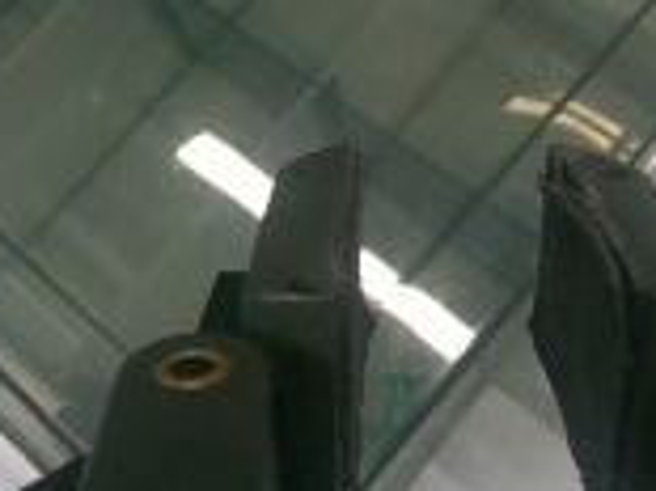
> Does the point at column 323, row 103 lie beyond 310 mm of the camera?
No.
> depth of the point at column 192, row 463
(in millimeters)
Roughly 63 mm.
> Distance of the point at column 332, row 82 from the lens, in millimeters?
It's about 153 mm away.
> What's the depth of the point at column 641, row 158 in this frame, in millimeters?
It's 136 mm away.
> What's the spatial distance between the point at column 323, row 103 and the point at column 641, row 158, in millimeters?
It's about 52 mm.
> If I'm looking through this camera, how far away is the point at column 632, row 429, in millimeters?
Somewhere near 79 mm.
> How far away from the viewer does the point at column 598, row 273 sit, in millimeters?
Approximately 84 mm.
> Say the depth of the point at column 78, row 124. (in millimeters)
The camera is 188 mm from the point at column 78, row 124.
